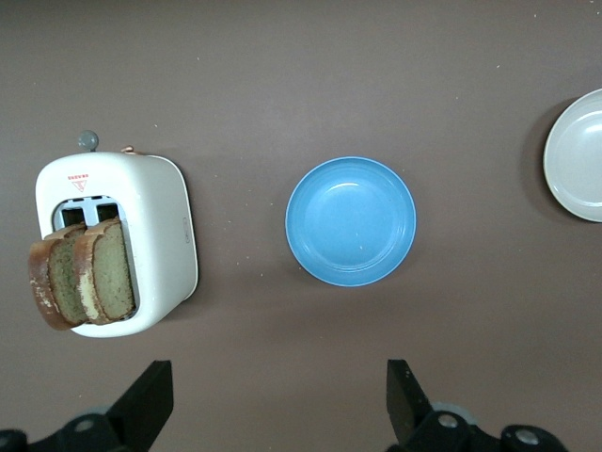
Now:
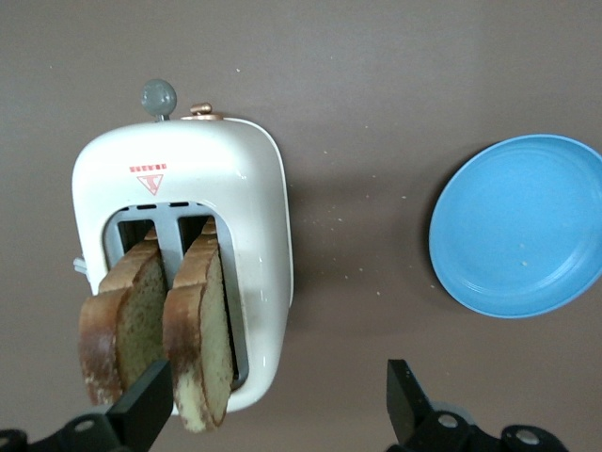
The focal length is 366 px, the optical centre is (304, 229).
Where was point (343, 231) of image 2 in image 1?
[233, 230]
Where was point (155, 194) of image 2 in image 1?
[82, 191]
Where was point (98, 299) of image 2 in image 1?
[41, 241]
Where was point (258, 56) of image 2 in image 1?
[168, 116]
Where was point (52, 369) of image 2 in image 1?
[23, 347]
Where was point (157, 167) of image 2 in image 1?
[83, 176]
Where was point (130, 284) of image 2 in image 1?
[61, 237]
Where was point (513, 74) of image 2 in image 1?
[333, 121]
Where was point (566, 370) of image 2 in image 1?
[409, 331]
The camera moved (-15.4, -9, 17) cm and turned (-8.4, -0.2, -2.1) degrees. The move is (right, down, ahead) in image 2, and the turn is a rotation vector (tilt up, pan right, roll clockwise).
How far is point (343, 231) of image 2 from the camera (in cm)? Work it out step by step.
Match in image 1: (233, 230)
Lens distortion: small
With the camera's turn undone = (233, 230) rotated by (8.4, 0.2, 2.1) degrees = (235, 173)
Shift in x = 235 - 343 = -108 px
Pixels from centre = 235 - 304 = -69 px
Depth = (focal length * move right - pixels from centre * move ahead) / shift = (366 * (-15.4) - (-69) * 17) / (-108) = (-5636.4 - (-1173)) / (-108) = -4463.4 / (-108) = 41.3 cm
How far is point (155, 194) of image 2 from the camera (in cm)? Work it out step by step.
Match in image 1: (82, 191)
Lens distortion: small
With the camera's turn undone = (82, 191) rotated by (8.4, 0.2, 2.1) degrees = (80, 127)
Shift in x = 80 - 155 = -75 px
Pixels from centre = 80 - 304 = -224 px
Depth = (focal length * move right - pixels from centre * move ahead) / shift = (366 * (-15.4) - (-224) * 17) / (-75) = (-5636.4 - (-3808)) / (-75) = -1828.4 / (-75) = 24.4 cm
